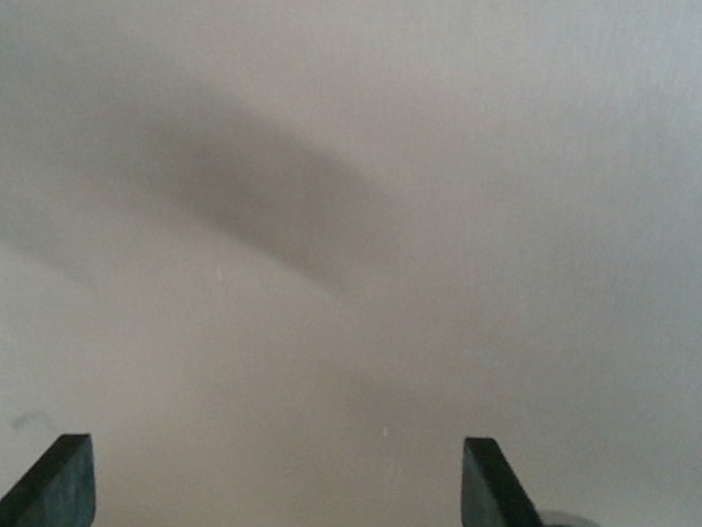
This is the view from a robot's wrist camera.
**Question:** At what distance from the camera does the point at <359, 490> appear?
**Answer:** That's 28.2 centimeters.

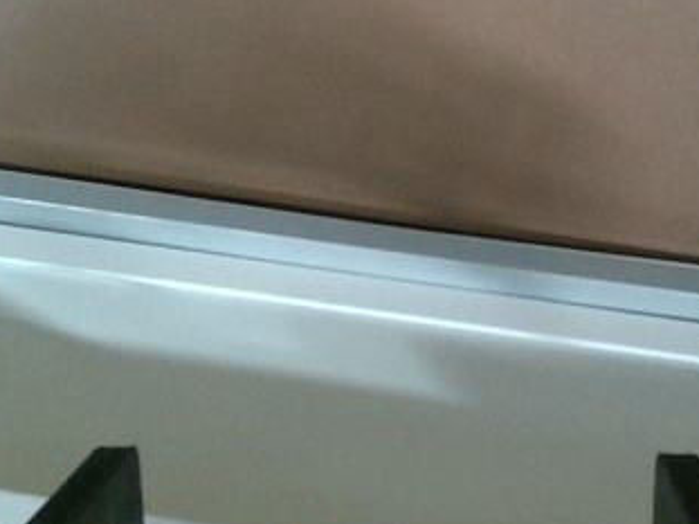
**Question:** At what distance from the camera does the point at <28, 169> appear?
**Answer:** That's 23.8 centimeters.

